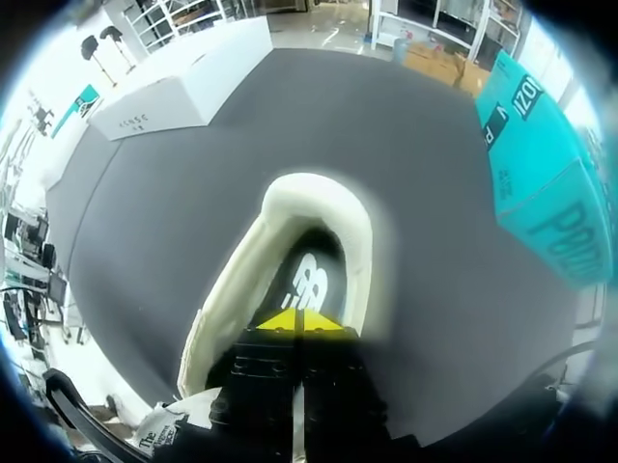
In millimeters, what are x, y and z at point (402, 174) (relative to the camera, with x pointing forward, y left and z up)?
(197, -109, 64)

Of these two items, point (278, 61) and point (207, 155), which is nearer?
point (207, 155)

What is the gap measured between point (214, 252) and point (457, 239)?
25.1 centimetres

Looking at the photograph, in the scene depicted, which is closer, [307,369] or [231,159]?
[307,369]

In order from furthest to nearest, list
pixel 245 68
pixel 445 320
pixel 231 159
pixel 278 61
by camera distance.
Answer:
pixel 278 61, pixel 245 68, pixel 231 159, pixel 445 320

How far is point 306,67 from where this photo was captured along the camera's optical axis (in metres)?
0.279

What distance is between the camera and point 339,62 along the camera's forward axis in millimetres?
280

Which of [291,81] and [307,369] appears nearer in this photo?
[307,369]

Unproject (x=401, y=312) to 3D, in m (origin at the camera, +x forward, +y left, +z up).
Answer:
(0.157, -0.088, -0.071)

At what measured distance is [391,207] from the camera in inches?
7.34

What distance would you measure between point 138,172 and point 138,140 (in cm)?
10.5

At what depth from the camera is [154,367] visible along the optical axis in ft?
0.504

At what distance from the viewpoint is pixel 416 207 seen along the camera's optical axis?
0.184 m

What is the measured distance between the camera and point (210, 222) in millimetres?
199

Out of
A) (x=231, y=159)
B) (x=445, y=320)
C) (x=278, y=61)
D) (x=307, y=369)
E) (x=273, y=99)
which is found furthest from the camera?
(x=278, y=61)

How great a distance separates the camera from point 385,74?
26.0 centimetres

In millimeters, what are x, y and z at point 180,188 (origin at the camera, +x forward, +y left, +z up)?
(219, 154, 55)

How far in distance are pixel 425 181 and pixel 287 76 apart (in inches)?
10.87

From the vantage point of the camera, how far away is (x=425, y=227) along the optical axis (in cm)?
17.8

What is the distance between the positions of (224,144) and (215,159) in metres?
0.025

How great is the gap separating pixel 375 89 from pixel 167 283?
388 millimetres

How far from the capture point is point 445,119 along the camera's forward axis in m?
0.221

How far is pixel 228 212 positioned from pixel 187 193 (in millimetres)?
68
